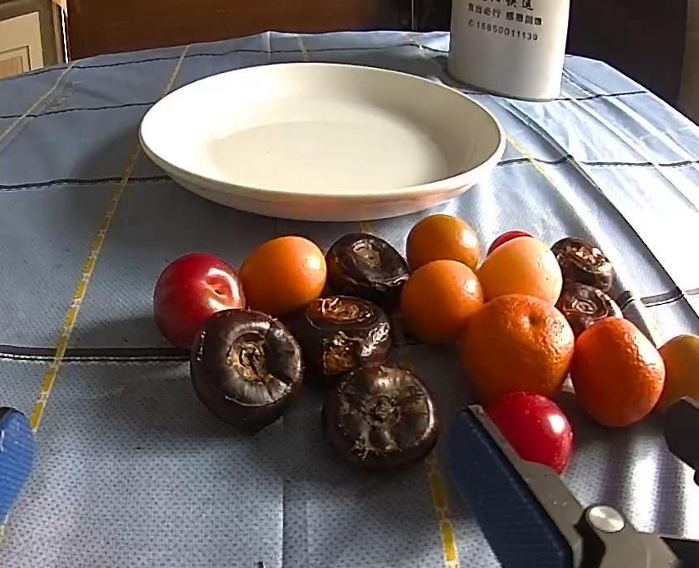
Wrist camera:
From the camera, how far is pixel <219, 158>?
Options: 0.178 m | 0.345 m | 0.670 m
0.345 m
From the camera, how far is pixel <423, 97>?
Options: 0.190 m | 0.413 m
0.413 m
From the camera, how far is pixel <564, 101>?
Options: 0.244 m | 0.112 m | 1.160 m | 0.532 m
0.532 m
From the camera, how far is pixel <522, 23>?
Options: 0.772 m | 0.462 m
0.462 m
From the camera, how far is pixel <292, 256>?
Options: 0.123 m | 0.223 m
0.223 m
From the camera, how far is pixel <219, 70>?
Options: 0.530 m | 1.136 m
0.530 m
